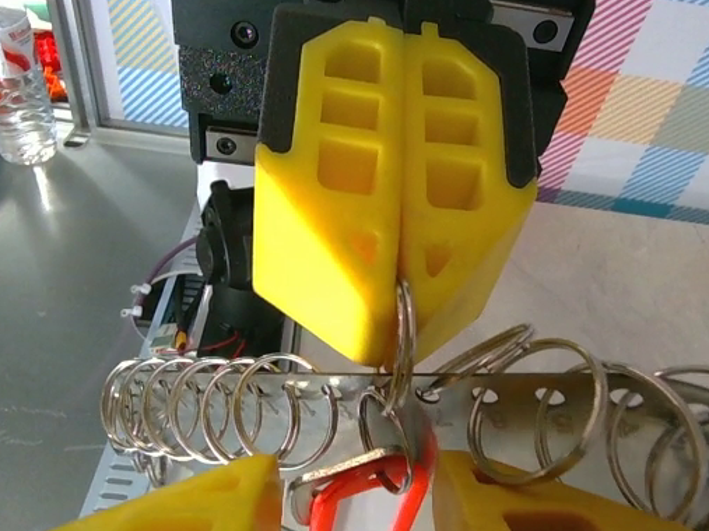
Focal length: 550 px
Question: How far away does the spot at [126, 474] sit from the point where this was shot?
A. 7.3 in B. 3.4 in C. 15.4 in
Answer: C

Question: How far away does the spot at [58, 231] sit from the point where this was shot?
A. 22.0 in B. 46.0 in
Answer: A

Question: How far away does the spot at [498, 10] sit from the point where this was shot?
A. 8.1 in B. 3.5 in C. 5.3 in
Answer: C

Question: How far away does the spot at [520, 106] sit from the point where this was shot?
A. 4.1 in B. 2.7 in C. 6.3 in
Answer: A

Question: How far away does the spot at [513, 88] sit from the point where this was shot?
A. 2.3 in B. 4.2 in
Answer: B

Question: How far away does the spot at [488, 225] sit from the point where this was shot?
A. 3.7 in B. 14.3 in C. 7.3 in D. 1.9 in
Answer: A

